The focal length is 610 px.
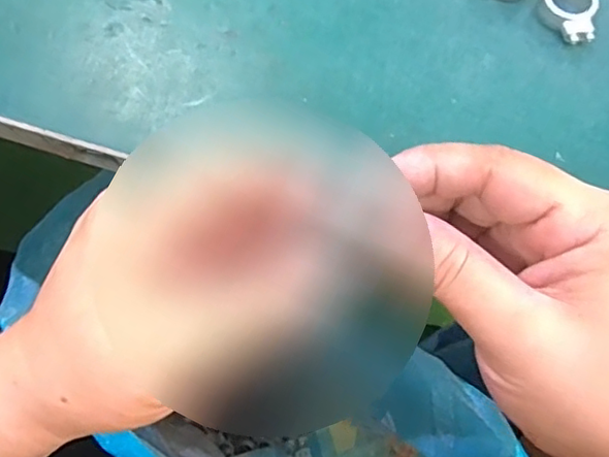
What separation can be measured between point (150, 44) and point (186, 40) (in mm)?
17

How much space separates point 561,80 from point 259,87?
5.41 inches

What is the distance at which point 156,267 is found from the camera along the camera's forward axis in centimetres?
17.9

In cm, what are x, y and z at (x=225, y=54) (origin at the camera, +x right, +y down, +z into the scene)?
(-3.7, -8.1, 27.8)

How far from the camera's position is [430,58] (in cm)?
28.0

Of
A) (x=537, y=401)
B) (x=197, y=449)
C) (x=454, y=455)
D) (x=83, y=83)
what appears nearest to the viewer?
(x=537, y=401)

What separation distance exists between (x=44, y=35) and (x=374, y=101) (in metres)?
0.153

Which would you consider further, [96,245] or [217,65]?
[217,65]

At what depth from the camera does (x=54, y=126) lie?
0.257m

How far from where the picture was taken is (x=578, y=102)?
271mm

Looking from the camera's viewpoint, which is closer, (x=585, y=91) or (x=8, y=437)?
(x=8, y=437)

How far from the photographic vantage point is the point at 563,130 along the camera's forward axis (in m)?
0.266

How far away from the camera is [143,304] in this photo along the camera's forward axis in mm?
177

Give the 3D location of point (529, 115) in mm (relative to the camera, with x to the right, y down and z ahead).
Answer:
(99, -50, 269)

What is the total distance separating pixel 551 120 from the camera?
26.7cm

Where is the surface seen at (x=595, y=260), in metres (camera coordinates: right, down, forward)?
(0.082, 0.009, 0.174)

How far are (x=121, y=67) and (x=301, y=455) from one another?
0.567 meters

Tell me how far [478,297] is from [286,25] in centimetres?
16.7

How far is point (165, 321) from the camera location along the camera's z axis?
0.178m

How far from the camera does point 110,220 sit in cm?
18.2

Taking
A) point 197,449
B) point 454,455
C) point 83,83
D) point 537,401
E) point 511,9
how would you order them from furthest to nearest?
point 197,449, point 454,455, point 511,9, point 83,83, point 537,401

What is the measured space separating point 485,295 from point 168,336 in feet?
0.304

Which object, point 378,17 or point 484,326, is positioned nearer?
point 484,326
